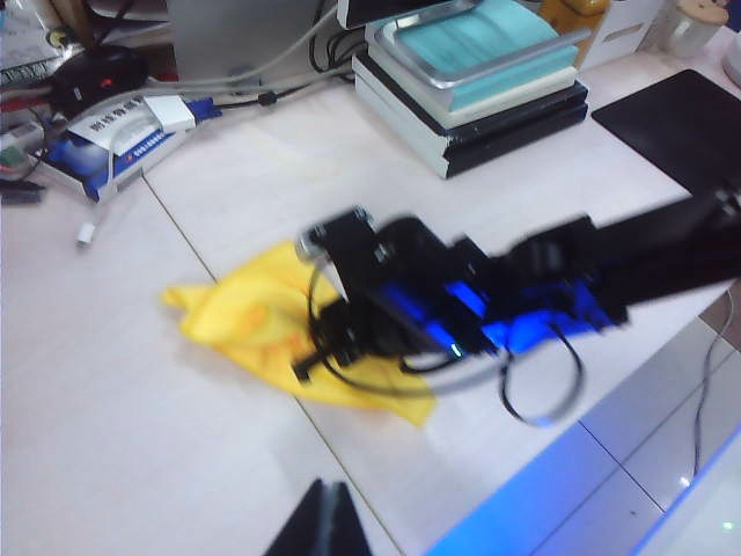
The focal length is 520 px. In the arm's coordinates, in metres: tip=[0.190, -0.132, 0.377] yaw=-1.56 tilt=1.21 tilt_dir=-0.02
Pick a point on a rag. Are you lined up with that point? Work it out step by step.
Rag: at (243, 312)
Going straight down, the gripper lands: below the picture
Gap right in the picture ≈ -0.089 m
Gap up in the picture ≈ 0.253 m
Picture right, in the arm's axes = (cos(yaw), sin(yaw)) = (cos(-1.56), sin(-1.56)) = (0.011, -1.000)
Picture up, in the arm's axes = (-sin(yaw), cos(yaw)) = (1.000, 0.011)
Move = gap right · picture right + gap up · picture up = -0.089 · (0.011, -1.000) + 0.253 · (1.000, 0.011) = (0.252, 0.092) m
Goal = tip + move = (0.190, -0.132) + (0.252, 0.092) = (0.442, -0.040) m
Length of the move = √(0.252² + 0.092²) = 0.268 m
Lined up (within 0.02 m)? 0.268 ≥ 0.02, so no
